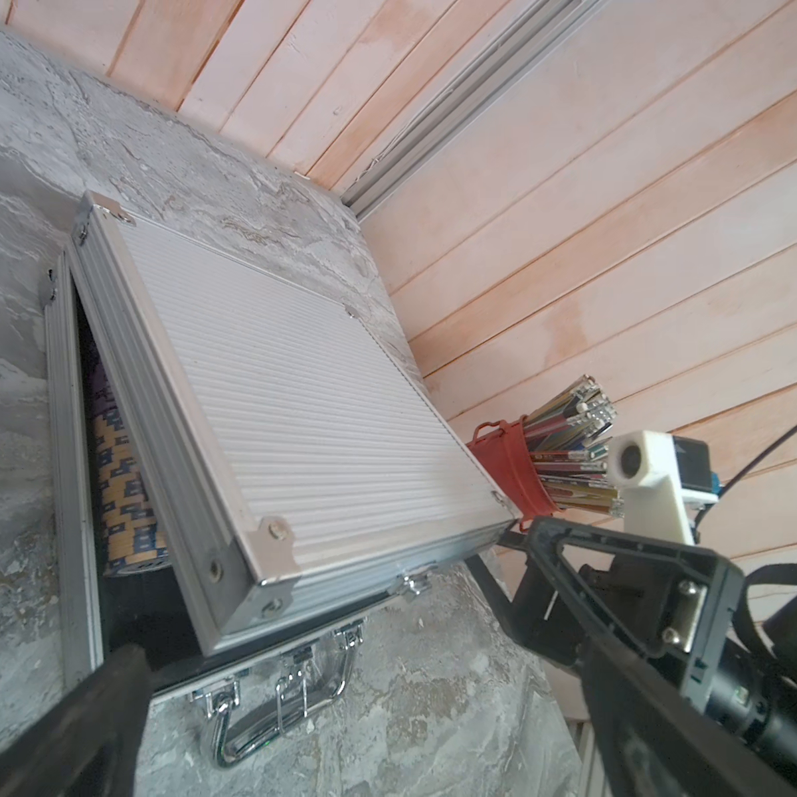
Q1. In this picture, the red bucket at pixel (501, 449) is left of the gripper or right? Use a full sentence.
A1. The red bucket at pixel (501, 449) is positioned to the gripper's right.

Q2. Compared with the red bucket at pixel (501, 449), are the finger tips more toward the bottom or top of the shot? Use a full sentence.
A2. The finger tips are closer to the bottom edge than the red bucket at pixel (501, 449).

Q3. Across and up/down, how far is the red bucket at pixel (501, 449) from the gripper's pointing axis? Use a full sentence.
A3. Aligning the claw with the red bucket at pixel (501, 449) in the gripper's frame takes 0.127 m right and 0.138 m down.

